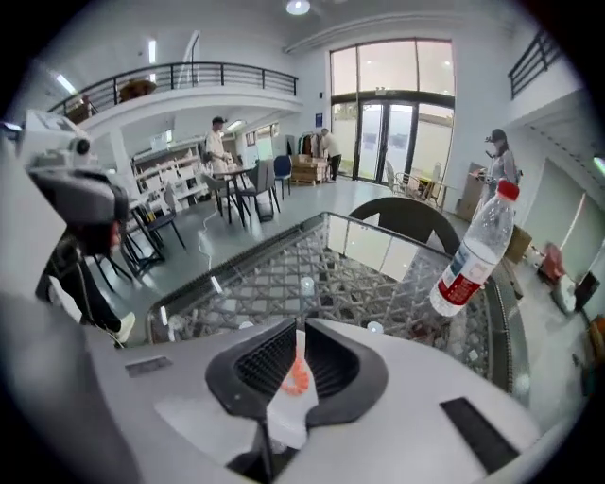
is the surface at column 243, row 132 nearer to camera compared to the surface at column 413, row 145
Answer: No
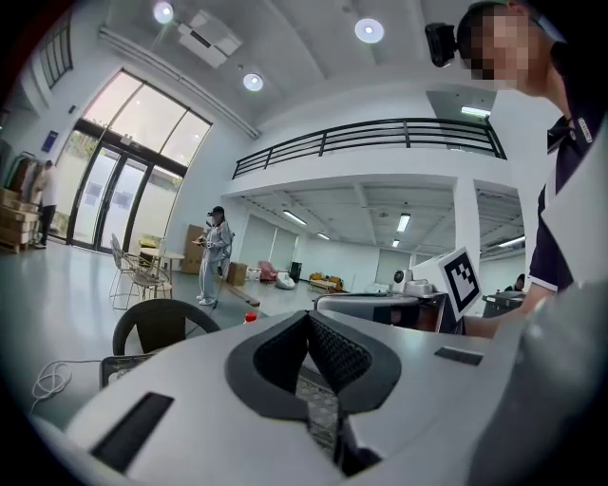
is the surface at column 313, row 140 nearer to camera compared to the surface at column 290, row 232
Answer: Yes
